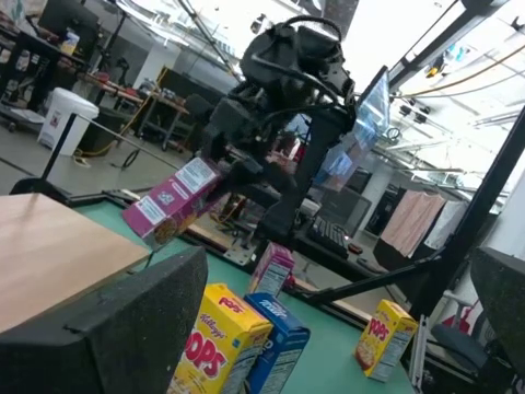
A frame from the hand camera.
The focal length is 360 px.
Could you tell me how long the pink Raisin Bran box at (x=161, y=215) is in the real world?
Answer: Around 0.119m
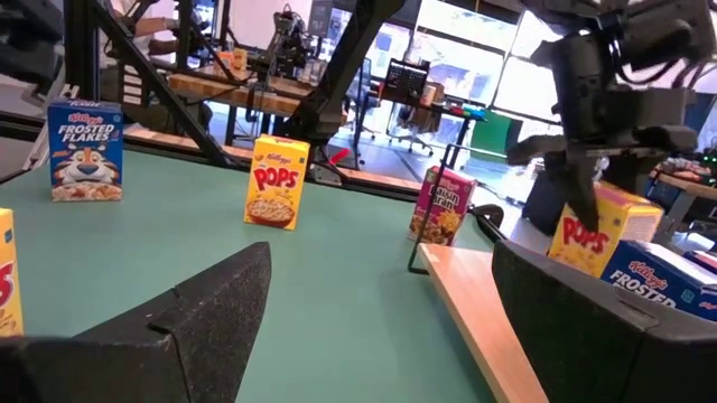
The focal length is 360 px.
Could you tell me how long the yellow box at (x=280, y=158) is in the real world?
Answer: Around 0.139m
